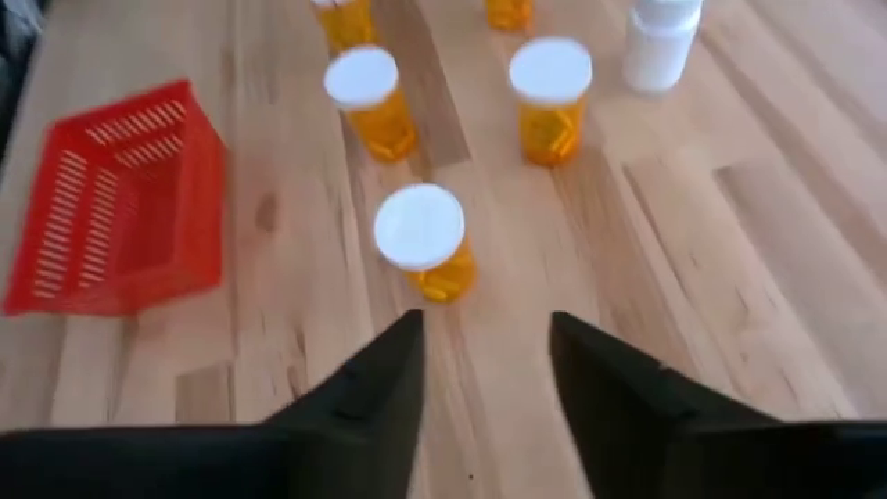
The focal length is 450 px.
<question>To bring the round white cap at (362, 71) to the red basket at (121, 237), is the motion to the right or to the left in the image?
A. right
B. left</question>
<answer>B.</answer>
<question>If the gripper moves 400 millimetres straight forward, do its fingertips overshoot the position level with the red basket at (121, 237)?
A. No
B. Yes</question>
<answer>B.</answer>
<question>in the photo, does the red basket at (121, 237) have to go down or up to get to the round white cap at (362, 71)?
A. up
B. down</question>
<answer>A.</answer>
